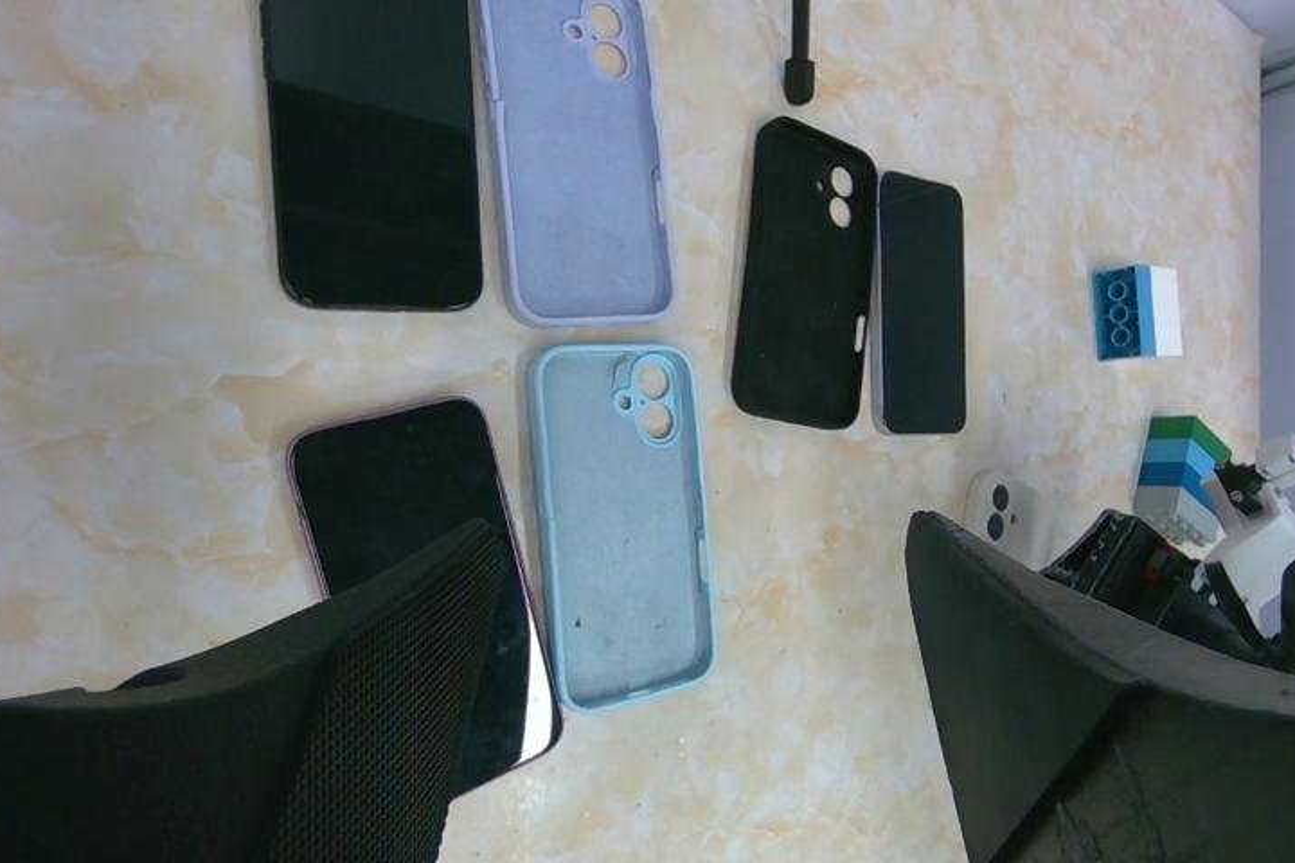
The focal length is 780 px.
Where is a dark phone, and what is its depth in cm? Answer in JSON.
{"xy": [923, 337], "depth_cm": 44.1}
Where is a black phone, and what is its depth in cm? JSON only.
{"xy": [366, 62], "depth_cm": 28.2}
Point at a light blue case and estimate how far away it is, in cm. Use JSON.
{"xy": [621, 477], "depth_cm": 33.7}
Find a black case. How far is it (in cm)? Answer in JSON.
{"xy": [806, 288], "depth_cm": 39.8}
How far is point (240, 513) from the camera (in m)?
0.26
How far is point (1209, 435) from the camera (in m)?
0.57
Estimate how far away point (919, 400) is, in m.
0.44
